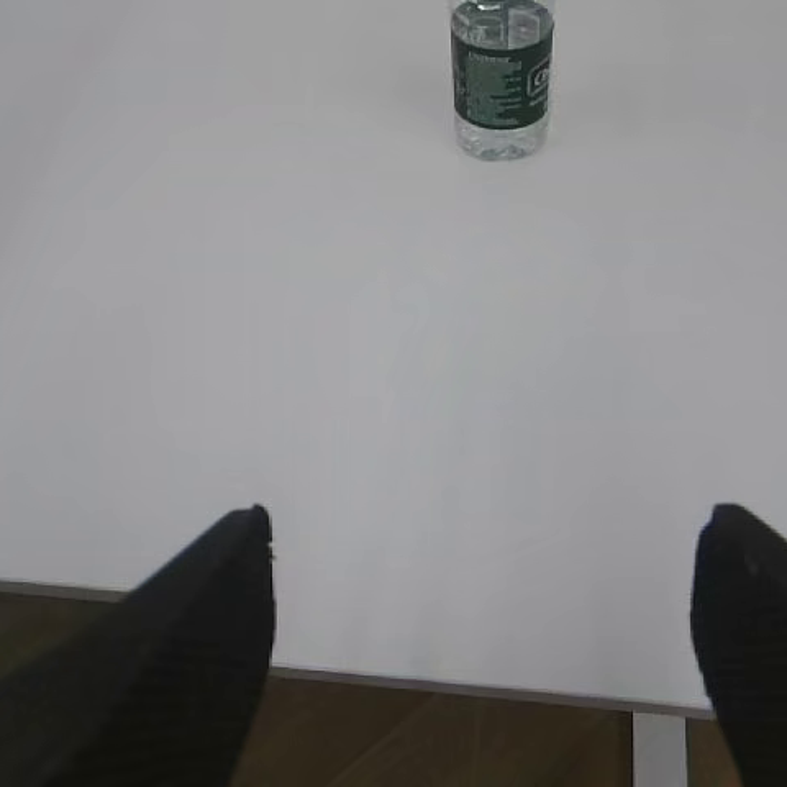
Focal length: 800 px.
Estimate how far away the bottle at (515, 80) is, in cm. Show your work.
Actual size ≈ 5.7 cm
Edge pixels: (453, 80), (550, 80)
Size in pixels = 550 − 453 = 97 px
Depth = focal length × actual size / size in pixels = 800 × 5.7 / 97 = 47.0 cm
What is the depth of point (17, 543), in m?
0.36
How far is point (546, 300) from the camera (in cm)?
44.6
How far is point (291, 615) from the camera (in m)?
0.34
